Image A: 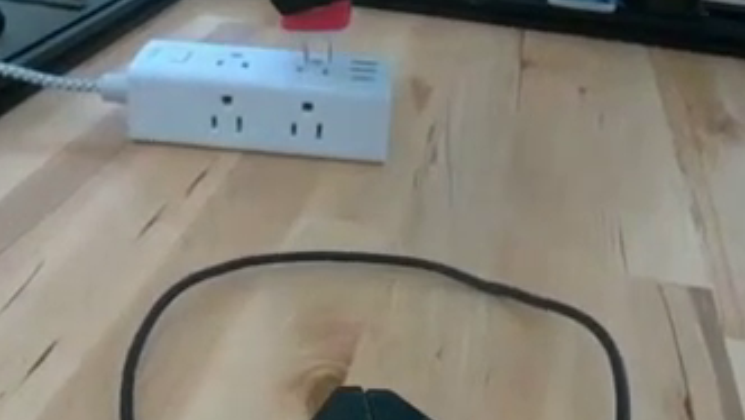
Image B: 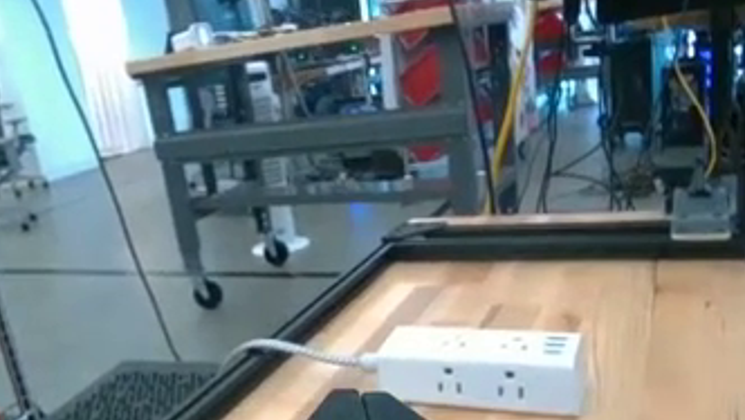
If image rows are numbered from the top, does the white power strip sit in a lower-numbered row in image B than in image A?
no
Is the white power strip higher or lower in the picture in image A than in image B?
higher
